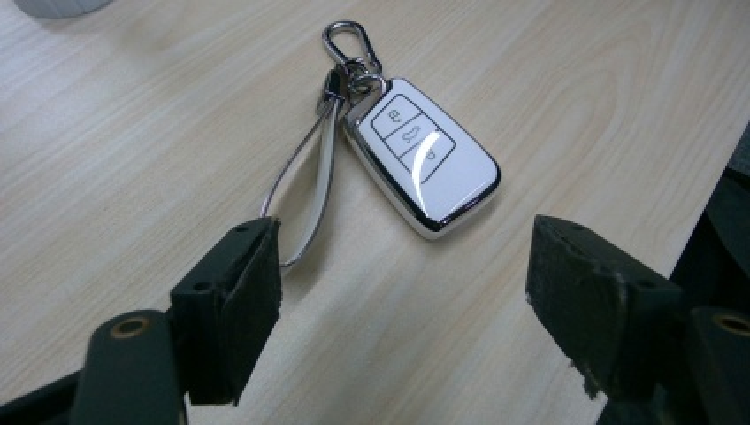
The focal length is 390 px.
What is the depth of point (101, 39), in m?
0.20
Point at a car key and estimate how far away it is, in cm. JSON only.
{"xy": [434, 170], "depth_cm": 14.4}
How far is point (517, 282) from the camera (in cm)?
14.2
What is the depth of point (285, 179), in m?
0.16
